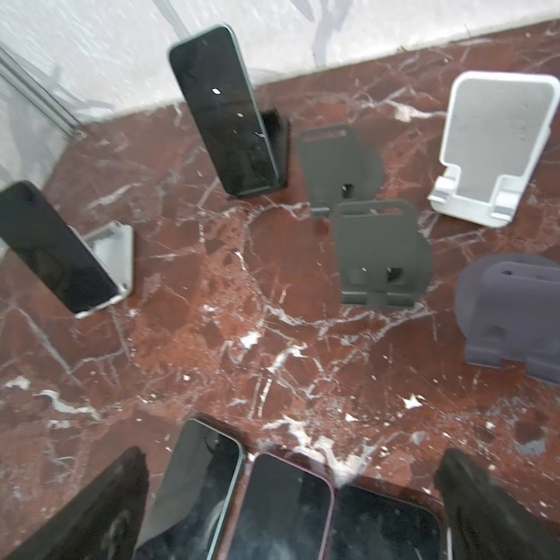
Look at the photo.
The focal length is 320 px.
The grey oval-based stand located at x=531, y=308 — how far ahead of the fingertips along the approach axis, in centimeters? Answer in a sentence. Depth-wise, along the approach, the grey oval-based stand located at x=531, y=308 lies in front of the fingers by 9.6 cm.
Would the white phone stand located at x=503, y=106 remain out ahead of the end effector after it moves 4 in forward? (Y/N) Y
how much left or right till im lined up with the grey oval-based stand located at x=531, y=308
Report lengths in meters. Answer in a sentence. The side offset from the fingertips to the grey oval-based stand located at x=531, y=308 works out to 0.145 m right.
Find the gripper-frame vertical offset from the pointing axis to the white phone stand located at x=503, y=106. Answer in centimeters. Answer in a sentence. The up/down move of the end effector in its own frame that lines it up with the white phone stand located at x=503, y=106 is 9.1 cm up.
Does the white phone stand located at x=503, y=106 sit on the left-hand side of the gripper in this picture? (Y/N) N
